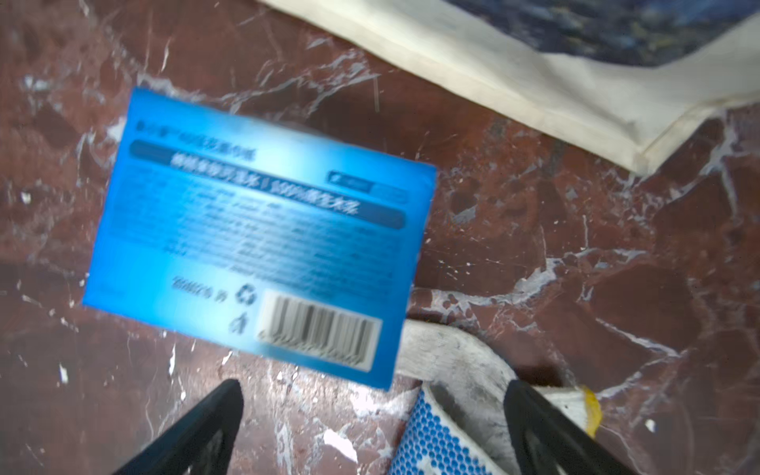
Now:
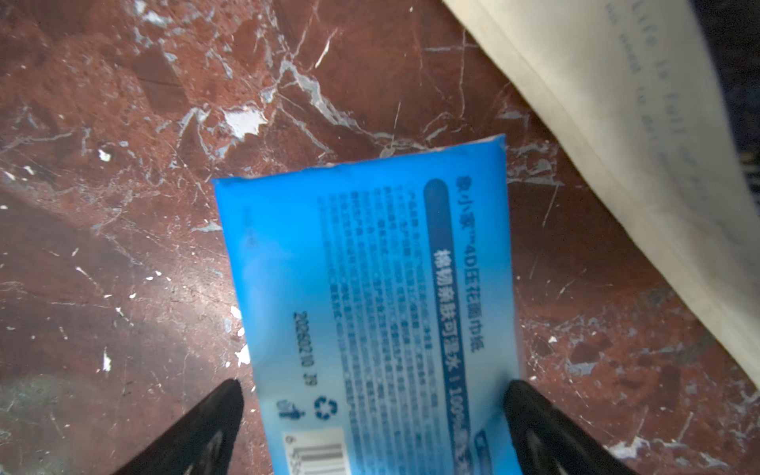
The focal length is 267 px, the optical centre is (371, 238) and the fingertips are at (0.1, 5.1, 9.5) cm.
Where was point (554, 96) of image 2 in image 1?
[333, 13]
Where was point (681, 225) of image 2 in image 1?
[477, 64]
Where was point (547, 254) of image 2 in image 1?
[391, 132]
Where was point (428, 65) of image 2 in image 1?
[242, 35]
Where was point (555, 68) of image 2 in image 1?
out of view
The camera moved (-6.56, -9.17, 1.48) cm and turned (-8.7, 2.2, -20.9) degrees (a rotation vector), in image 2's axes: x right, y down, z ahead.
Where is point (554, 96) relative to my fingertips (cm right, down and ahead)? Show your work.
Same point in image 1: (333, 13)
Lens distortion: small
Without the rotation = (333, 13) rotated by (8.7, -2.2, 20.9) degrees = (420, -67)
Parallax in y = -67 - 96 = -163 px
Pixels from centre = -67 - 238 = -305 px
Depth = (focal length * move down - pixels from centre * move ahead) / parallax = (267 * (-9.17) - (-305) * 1.48) / (-163) = (-2448.39 - (-451.4)) / (-163) = -1996.99 / (-163) = 12.3 cm
Right of the camera ≈ 8.5 cm
Down from the camera ≈ -6.1 cm
From the fingertips = (right, down, depth) - fingertips = (8.5, -6.1, 12.3) - (0.1, 5.1, 9.5) = (8.4, -11.2, 2.8) cm
Would the fingertips close on that exact spot? no
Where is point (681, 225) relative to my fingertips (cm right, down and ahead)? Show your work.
Same point in image 1: (477, 64)
Lens distortion: small
Without the rotation = (477, 64) rotated by (8.7, -2.2, 20.9) degrees = (543, 59)
Parallax in y = 59 - 225 = -166 px
Pixels from centre = 59 - 238 = -179 px
Depth = (focal length * move down - pixels from centre * move ahead) / parallax = (267 * (-9.17) - (-179) * 1.48) / (-166) = (-2448.39 - (-264.92)) / (-166) = -2183.47 / (-166) = 13.2 cm
Right of the camera = (x - centre x) * depth / focal length = (681 - 371) * 13.2 / 267 = 15.3 cm
Down from the camera = (y - centre y) * depth / focal length = (225 - 238) * 13.2 / 267 = -0.6 cm
From the fingertips = (right, down, depth) - fingertips = (15.3, -0.6, 13.2) - (0.1, 5.1, 9.5) = (15.2, -5.7, 3.7) cm
Would the fingertips close on that exact spot? no
